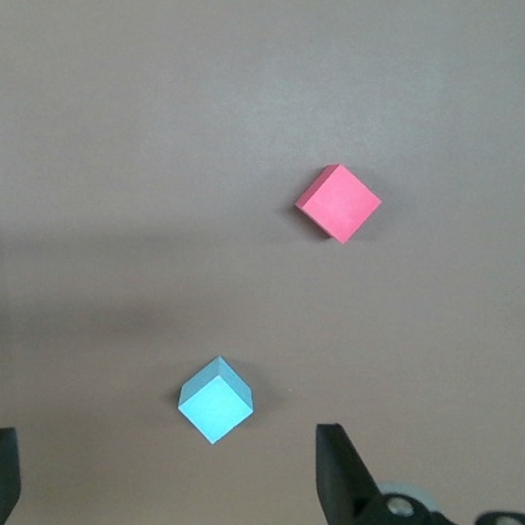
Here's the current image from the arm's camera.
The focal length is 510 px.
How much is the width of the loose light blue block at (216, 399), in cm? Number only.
7.8
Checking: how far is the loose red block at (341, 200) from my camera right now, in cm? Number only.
52.0
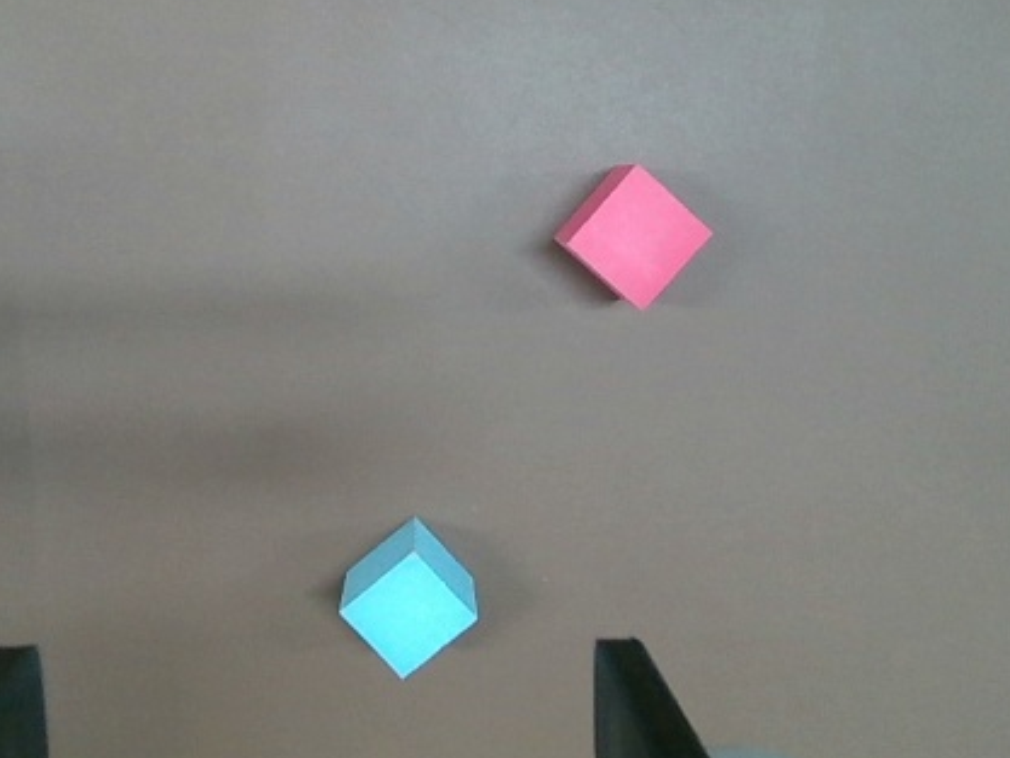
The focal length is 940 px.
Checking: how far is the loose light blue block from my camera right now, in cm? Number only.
56.3
